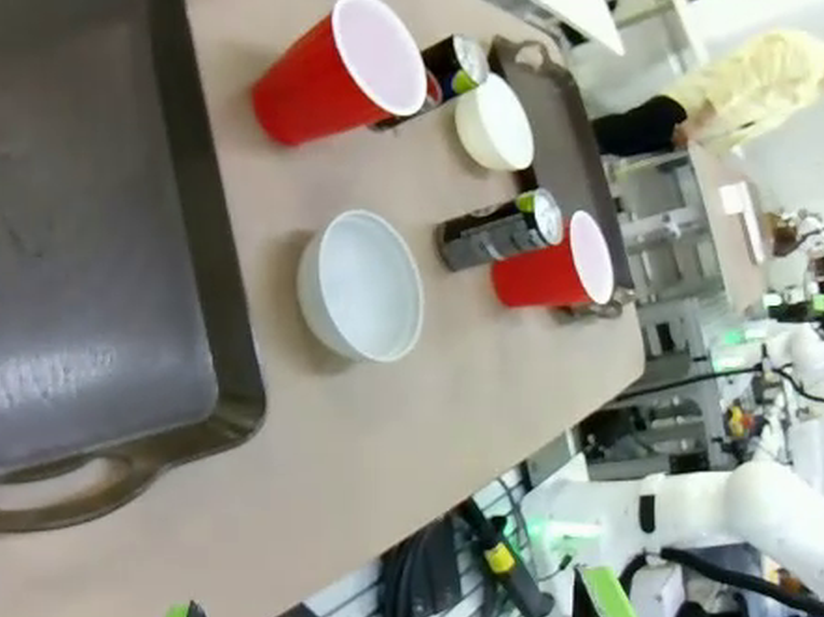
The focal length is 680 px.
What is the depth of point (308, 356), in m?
0.504
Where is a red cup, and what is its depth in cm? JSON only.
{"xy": [353, 71], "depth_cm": 41.8}
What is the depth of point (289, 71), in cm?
45.8
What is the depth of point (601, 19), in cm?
143.2
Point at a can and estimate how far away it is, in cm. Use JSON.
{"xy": [522, 224], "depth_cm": 55.4}
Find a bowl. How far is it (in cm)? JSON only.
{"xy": [362, 299], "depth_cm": 52.5}
